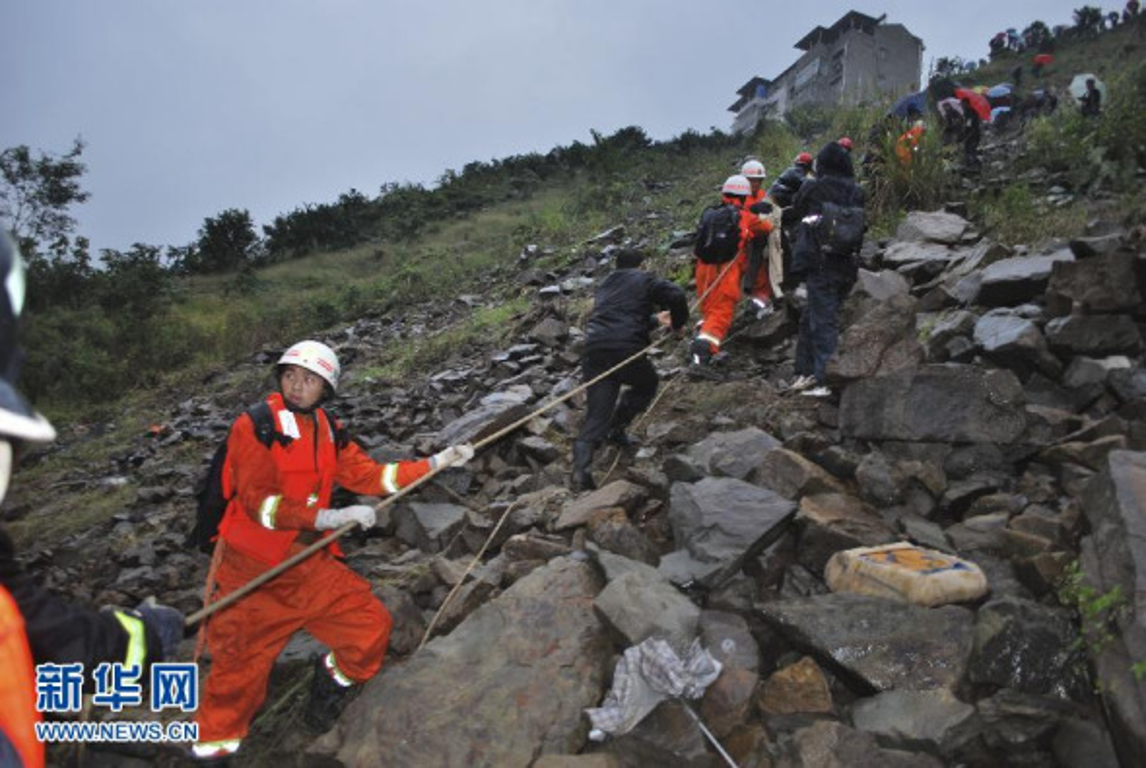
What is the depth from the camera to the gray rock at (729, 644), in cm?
268.6
